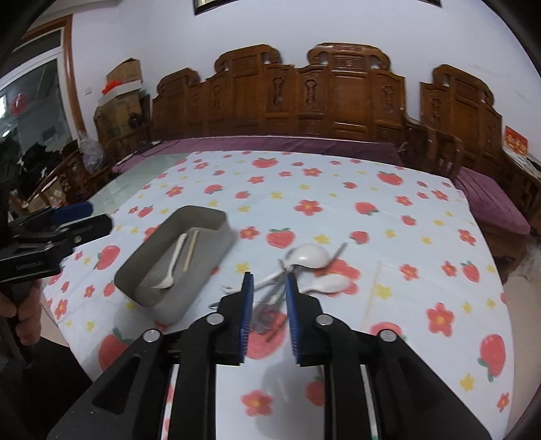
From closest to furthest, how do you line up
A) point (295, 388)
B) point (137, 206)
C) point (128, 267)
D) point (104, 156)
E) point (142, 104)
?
point (295, 388) → point (128, 267) → point (137, 206) → point (104, 156) → point (142, 104)

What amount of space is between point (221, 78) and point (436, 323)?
5.673 ft

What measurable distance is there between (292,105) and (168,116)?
1162 millimetres

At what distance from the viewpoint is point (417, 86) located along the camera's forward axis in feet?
2.63

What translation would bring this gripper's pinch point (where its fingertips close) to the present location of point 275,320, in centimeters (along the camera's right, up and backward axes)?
(0.7, -8.2, -12.2)

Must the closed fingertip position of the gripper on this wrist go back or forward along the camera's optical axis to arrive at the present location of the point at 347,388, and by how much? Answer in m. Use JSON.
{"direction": "back", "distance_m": 0.084}

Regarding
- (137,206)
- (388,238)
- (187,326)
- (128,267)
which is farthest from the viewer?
(137,206)

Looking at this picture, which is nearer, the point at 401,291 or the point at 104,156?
the point at 401,291

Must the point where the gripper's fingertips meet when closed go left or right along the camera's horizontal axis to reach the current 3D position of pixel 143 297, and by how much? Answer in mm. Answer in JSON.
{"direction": "left", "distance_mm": 211}

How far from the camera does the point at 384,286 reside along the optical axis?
0.27 meters

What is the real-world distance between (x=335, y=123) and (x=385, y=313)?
118.4 cm

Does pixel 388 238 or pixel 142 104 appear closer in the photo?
pixel 388 238

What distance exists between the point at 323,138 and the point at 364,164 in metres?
0.64

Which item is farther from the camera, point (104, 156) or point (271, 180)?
point (104, 156)

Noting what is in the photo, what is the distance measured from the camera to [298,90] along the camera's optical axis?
3.624 ft

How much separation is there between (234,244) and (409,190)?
0.46m

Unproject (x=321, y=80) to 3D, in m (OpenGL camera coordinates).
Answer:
(0.319, 0.910, -1.024)

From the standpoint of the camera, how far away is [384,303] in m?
0.25

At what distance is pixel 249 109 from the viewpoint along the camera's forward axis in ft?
4.20

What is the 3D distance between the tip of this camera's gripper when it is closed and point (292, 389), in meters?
0.15

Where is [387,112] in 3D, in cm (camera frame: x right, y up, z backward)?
(69.9, 68.7, -94.9)

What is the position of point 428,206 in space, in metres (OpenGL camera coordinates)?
(0.389, 0.052, -0.397)

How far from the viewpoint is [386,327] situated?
0.720ft

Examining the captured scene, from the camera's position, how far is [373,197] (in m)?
0.44

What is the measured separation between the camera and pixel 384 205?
0.41 meters

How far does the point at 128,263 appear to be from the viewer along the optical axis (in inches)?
11.17

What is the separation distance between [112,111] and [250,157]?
1749mm
